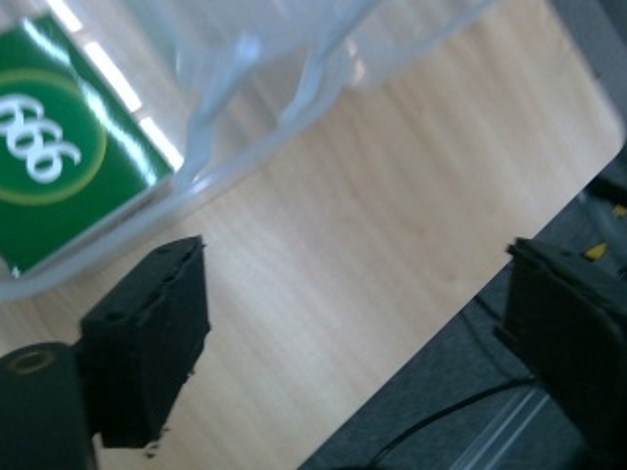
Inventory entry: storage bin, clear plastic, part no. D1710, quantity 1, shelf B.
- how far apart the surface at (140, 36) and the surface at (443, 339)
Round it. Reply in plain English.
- That's roughly 89 cm.
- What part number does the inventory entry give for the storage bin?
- The part number given for the storage bin is D1710.
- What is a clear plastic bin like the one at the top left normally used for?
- It is normally used for holding and storing items.
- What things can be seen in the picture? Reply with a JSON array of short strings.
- ["green box with white markings", "clear plastic container", "light wood-grain table", "black gripper fingers", "black cable", "dark grey floor"]
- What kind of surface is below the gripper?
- A light wood-grain tabletop.
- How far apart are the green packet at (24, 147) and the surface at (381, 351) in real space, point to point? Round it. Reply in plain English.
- My estimate is 23 cm.
